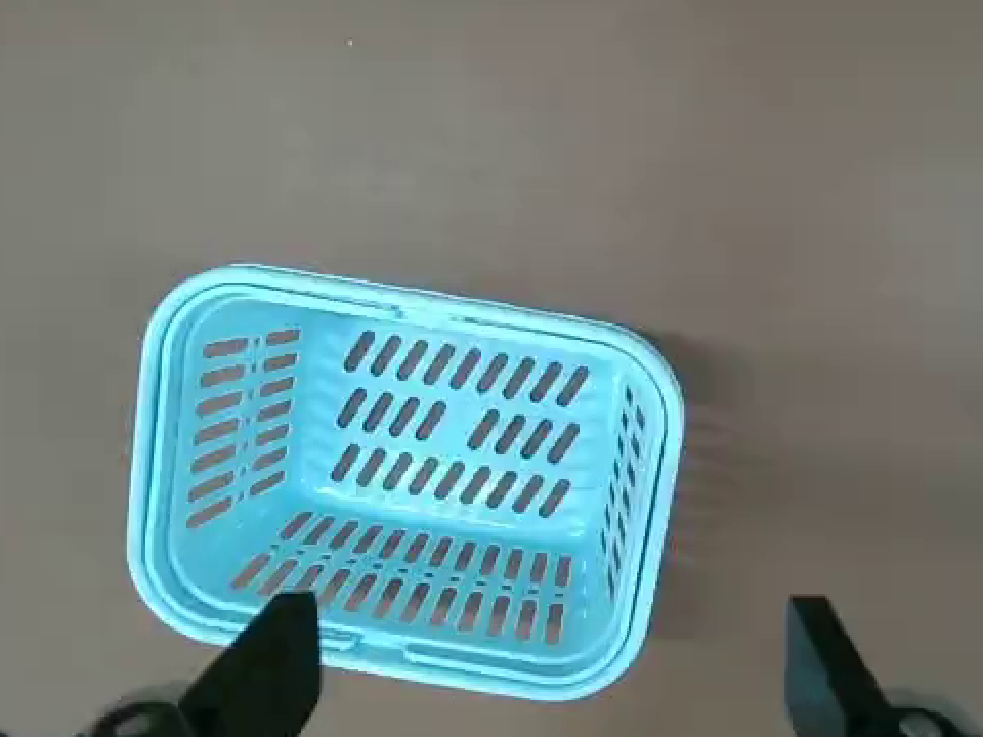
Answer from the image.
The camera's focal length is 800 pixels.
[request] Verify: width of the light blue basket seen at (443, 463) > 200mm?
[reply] yep
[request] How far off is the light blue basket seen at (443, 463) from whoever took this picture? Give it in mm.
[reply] 651mm
